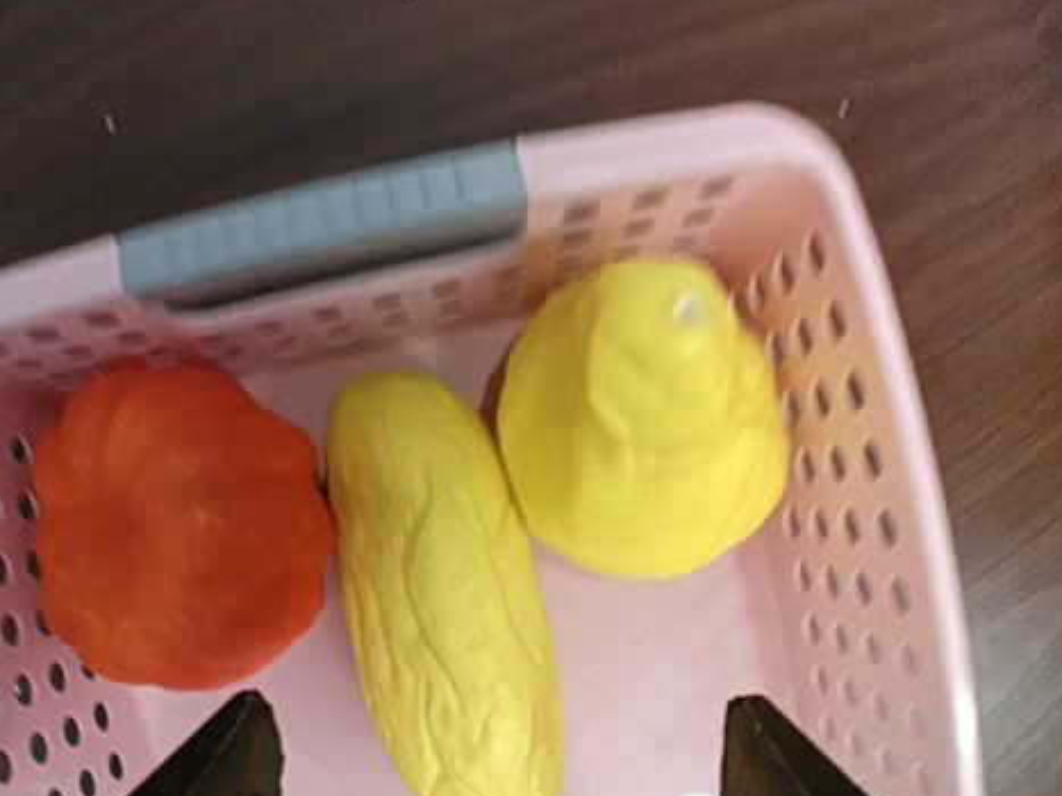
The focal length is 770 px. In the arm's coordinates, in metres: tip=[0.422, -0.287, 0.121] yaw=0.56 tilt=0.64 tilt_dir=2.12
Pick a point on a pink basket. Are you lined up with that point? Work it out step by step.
Pink basket: pixel (833, 615)
Where the gripper would land if lowered vertically: (495, 650)
Error right in the image: about 0.083 m
Error up in the image: about 0.002 m
Image right, in the arm's axes = (cos(yaw), sin(yaw)) = (cos(0.56), sin(0.56)) = (0.847, 0.531)
Image up, in the arm's axes = (-sin(yaw), cos(yaw)) = (-0.531, 0.847)
Move = error right * image right + error up * image up = 0.083 * (0.847, 0.531) + 0.002 * (-0.531, 0.847) = (0.069, 0.046) m
Goal = tip + move = (0.422, -0.287) + (0.069, 0.046) = (0.491, -0.241) m
Length of the move = sqrt(0.069^2 + 0.046^2) = 0.083 m
Lined up (within 0.02 m)? 0.083 >= 0.02, so no
